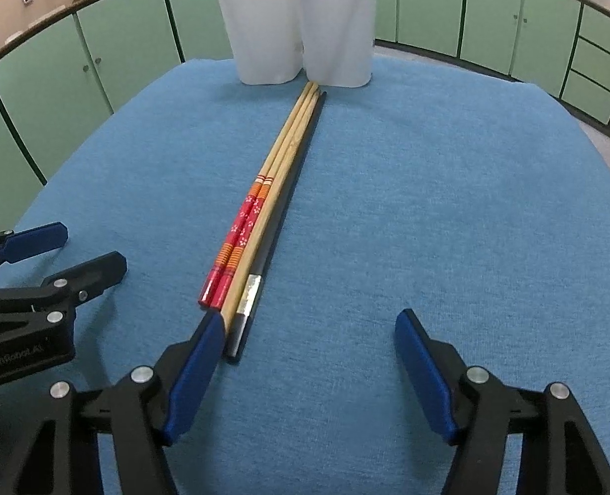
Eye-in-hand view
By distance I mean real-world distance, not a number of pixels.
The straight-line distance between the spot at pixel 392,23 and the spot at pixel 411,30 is 15 centimeters.
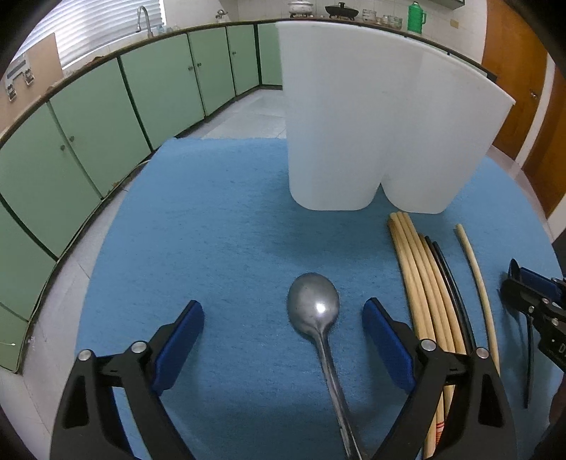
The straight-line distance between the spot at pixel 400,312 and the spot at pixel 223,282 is 11 centimeters.
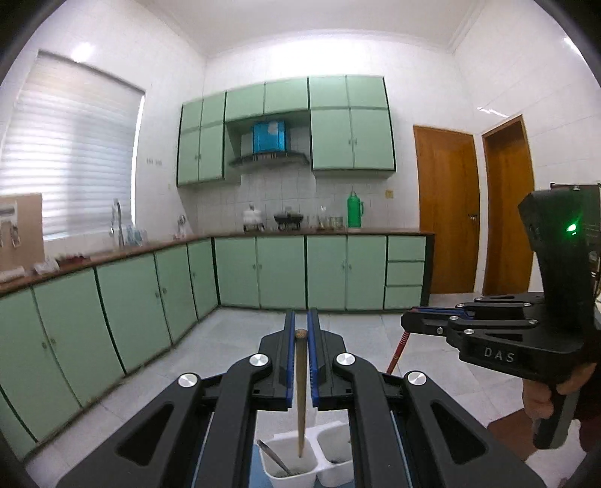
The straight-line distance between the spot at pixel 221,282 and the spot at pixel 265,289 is 49 centimeters.
